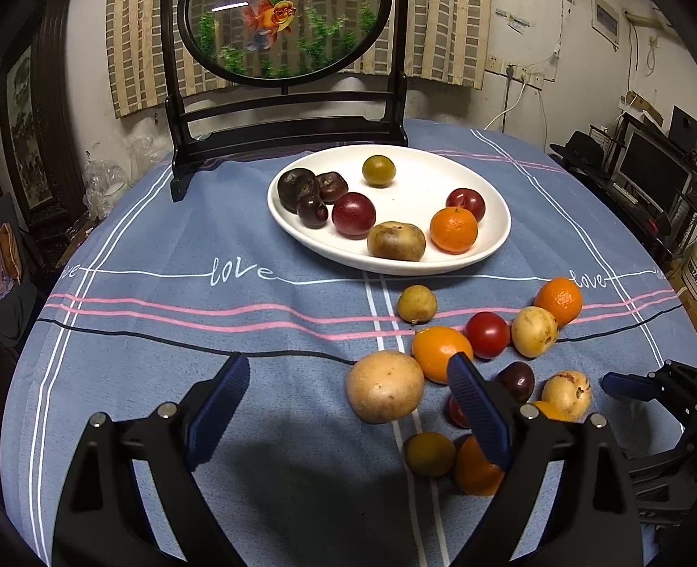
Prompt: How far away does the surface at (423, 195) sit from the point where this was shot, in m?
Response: 0.310 metres.

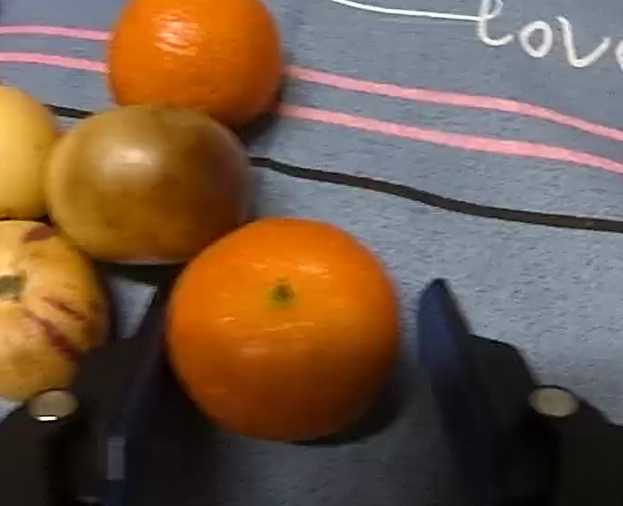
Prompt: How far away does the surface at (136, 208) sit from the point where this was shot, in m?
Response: 0.102 metres.

